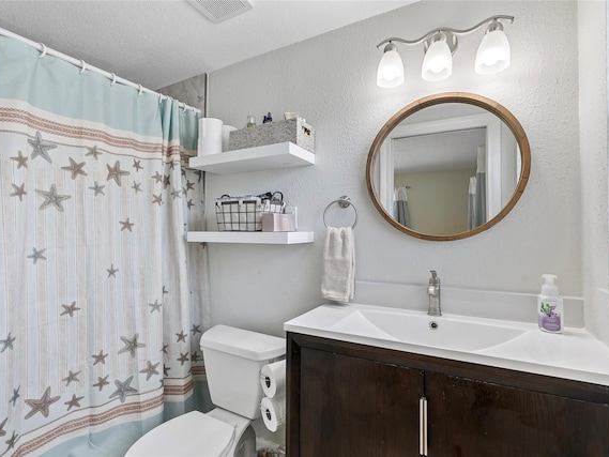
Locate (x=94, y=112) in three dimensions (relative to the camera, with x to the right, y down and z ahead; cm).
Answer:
(-97, -54, 146)

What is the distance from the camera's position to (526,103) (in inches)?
47.5

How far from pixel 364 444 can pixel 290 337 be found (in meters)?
0.41

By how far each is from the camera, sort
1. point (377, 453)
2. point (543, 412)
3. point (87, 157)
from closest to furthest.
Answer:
1. point (543, 412)
2. point (377, 453)
3. point (87, 157)

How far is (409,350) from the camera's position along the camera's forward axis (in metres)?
0.98

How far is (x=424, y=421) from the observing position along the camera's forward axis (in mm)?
952

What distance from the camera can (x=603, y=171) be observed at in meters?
0.96

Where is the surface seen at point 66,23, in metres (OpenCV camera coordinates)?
(-1.14, -0.99, 1.51)

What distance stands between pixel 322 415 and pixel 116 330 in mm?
1052

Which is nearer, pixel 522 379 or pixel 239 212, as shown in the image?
pixel 522 379

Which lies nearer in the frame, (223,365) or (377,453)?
(377,453)

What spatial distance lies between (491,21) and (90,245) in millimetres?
1874

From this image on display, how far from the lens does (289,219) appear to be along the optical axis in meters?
1.57

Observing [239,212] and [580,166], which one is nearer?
[580,166]

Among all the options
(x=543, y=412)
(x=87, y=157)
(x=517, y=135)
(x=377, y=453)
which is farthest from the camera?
(x=87, y=157)

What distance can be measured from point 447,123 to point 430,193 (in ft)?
0.96

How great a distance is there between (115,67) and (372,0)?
5.03 feet

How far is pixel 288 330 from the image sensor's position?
118 centimetres

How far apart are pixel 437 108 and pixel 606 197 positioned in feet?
2.14

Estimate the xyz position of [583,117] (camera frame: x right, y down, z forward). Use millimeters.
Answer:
(938, -374, 1090)

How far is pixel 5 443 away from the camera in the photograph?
1.15 meters

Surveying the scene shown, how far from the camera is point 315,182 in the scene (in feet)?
5.24

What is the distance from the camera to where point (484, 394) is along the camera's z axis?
0.89 m
